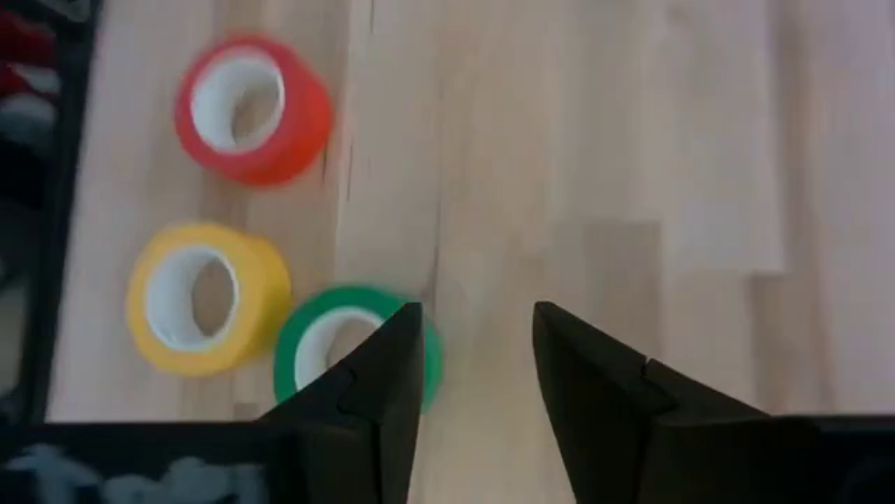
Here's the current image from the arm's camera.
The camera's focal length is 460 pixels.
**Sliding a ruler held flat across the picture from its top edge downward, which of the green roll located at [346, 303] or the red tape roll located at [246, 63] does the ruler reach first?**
The red tape roll

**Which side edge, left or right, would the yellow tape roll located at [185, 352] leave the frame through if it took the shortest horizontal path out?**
Left

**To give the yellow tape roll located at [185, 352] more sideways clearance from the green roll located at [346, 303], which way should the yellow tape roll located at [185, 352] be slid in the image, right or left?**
Left

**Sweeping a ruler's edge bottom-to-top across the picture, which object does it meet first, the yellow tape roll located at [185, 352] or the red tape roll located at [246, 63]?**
The yellow tape roll

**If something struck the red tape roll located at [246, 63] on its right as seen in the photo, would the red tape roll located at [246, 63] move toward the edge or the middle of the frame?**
The edge

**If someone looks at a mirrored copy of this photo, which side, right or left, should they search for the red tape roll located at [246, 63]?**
Right

